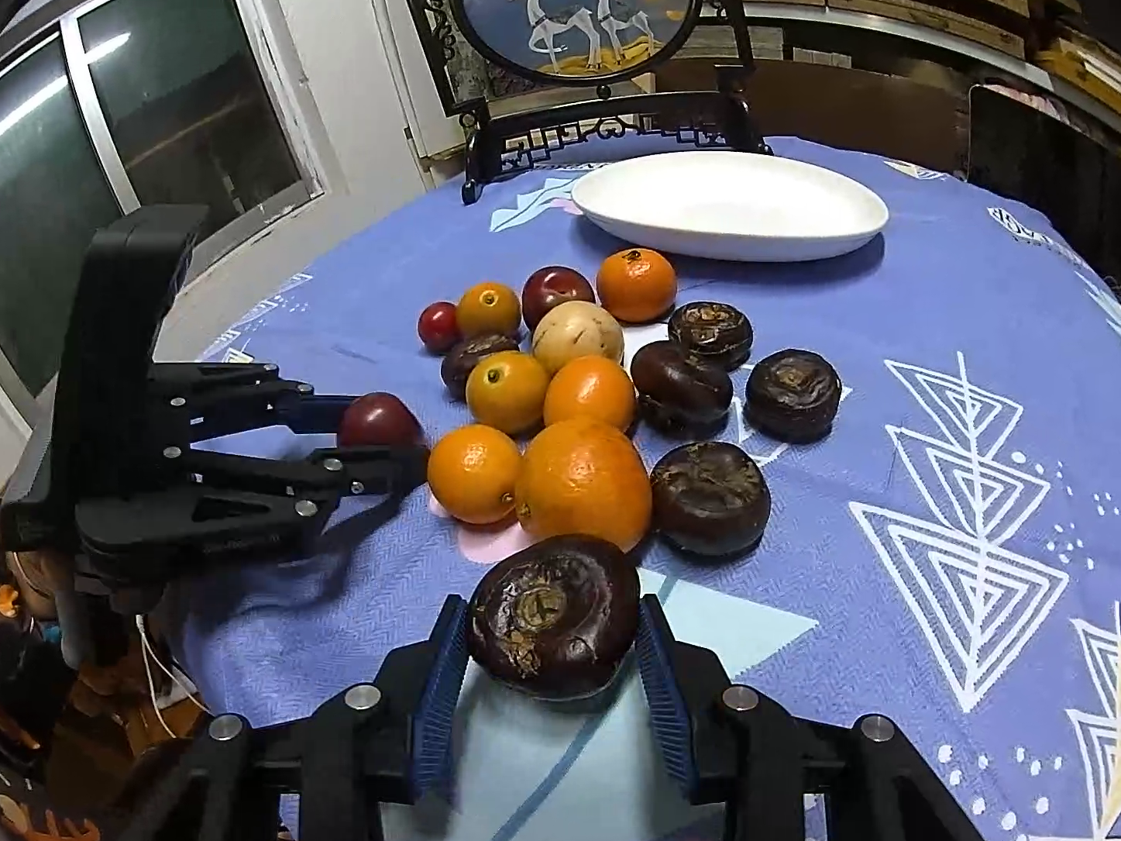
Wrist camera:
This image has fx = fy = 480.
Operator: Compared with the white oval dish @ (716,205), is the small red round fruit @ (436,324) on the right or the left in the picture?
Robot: left
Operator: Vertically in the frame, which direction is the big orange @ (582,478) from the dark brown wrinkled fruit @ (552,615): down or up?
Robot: up
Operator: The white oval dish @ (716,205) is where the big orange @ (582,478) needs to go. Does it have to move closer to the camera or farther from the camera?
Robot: farther
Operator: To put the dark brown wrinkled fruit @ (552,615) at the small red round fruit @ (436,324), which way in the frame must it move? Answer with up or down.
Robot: up
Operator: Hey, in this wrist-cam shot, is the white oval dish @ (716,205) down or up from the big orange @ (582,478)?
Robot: up
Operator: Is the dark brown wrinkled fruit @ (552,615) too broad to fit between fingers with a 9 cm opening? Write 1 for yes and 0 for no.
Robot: 0
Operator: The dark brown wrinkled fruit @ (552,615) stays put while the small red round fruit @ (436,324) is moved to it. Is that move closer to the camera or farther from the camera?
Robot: closer
